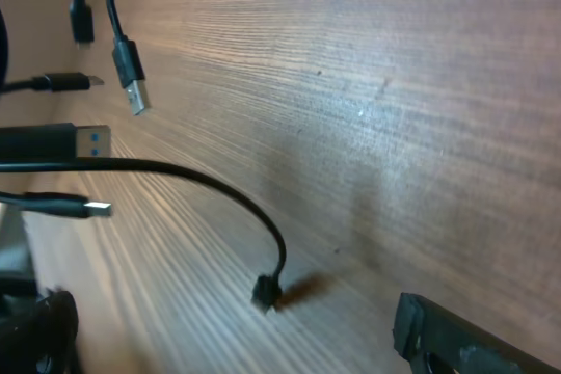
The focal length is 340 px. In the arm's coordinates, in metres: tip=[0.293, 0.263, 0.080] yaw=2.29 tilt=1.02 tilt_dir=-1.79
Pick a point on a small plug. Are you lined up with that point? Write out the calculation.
Small plug: pixel (268, 291)
Where the gripper would land if lowered straight down: (377, 306)
Gap right in the picture ≈ -0.061 m
Gap up in the picture ≈ 0.008 m
Picture right, in the arm's axes = (cos(yaw), sin(yaw)) = (cos(2.29), sin(2.29)) = (-0.659, 0.752)
Picture up, in the arm's axes = (-sin(yaw), cos(yaw)) = (-0.752, -0.659)
Move = gap right * picture right + gap up * picture up = -0.061 * (-0.659, 0.752) + 0.008 * (-0.752, -0.659) = (0.034, -0.051) m
Goal = tip + move = (0.293, 0.263) + (0.034, -0.051) = (0.327, 0.212) m
Distance to move = sqrt(0.034^2 + (-0.051)^2) = 0.061 m
Lined up (within 0.02 m)? 0.061 >= 0.02, so no
